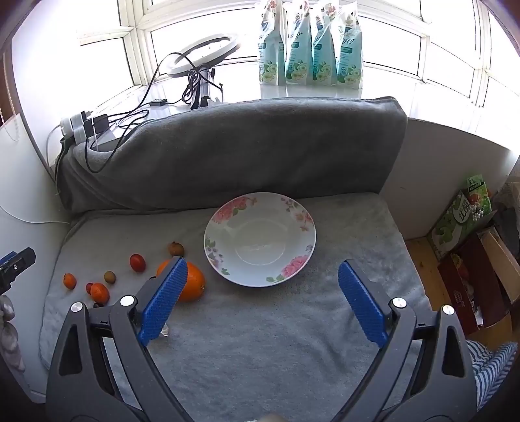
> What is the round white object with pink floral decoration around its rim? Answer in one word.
Plate
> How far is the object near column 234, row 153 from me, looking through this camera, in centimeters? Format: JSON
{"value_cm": 31.9}
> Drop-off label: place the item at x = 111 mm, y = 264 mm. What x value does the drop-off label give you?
111 mm
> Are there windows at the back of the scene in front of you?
Yes, there are windows along the back.
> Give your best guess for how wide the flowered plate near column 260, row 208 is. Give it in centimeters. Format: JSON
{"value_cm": 18.0}
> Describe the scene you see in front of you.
Two dark robot arms with blue parts reach over a surface covered in grey cloth. A white dish with pink floral decoration sits near the middle, with several small red, orange and brown items to its left. Behind them are windows and a row of patterned bags standing on a ledge.
